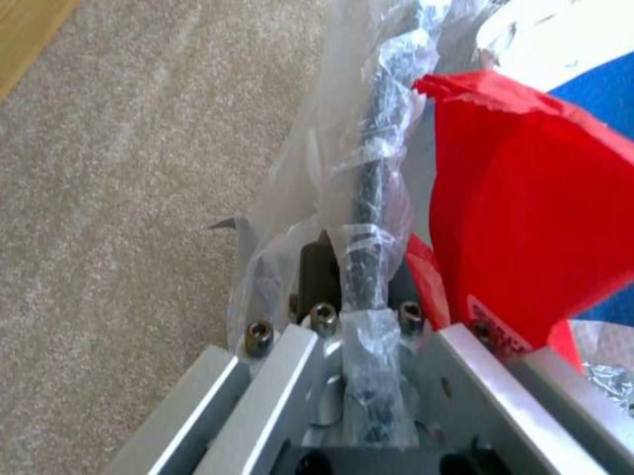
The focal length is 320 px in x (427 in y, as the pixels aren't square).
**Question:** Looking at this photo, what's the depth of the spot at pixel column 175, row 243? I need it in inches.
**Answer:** Around 12.6 in.

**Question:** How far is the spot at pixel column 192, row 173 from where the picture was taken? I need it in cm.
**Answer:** Close to 34.6 cm.

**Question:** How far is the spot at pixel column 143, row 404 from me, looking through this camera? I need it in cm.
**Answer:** Approximately 27.6 cm.

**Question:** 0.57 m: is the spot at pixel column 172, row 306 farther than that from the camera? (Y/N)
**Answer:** N.

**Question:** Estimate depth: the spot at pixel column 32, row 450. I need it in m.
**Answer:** 0.248 m.

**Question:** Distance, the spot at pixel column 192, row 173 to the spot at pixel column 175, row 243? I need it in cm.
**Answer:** They're about 6.3 cm apart.

